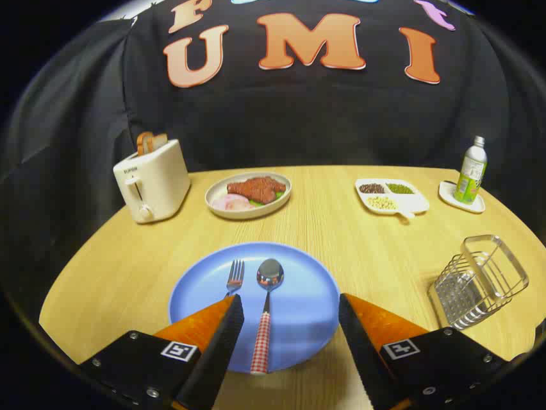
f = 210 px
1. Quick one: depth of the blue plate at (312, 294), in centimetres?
22.8 centimetres.
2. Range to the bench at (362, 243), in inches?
12.2 inches.
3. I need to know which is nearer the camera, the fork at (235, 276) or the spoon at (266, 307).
The spoon.
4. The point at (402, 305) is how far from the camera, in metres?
0.193 metres.
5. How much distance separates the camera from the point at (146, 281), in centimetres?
27.1 centimetres.
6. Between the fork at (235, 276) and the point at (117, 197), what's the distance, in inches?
34.0 inches.
